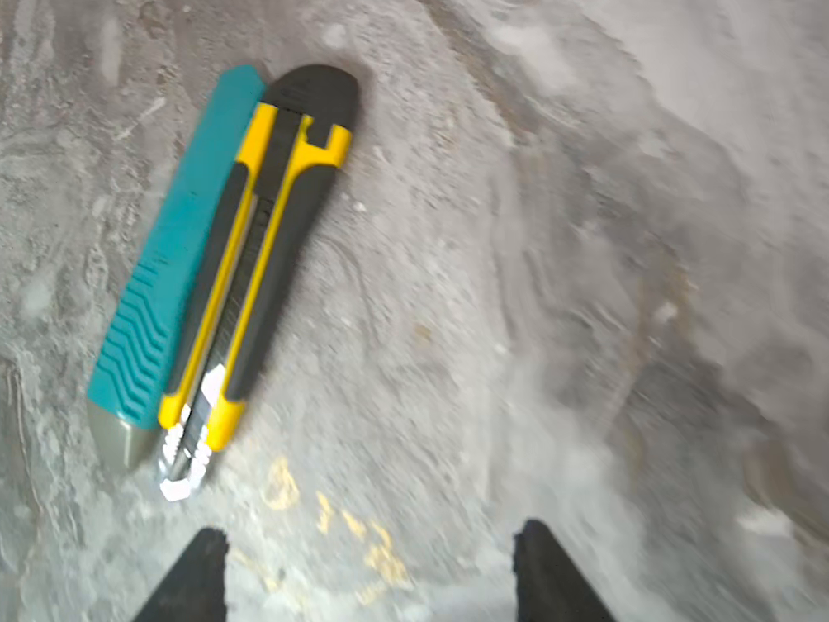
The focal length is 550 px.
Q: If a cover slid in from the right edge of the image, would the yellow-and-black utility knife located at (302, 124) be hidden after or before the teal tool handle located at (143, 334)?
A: Before.
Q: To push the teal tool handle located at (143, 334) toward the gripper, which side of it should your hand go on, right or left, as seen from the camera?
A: Left.
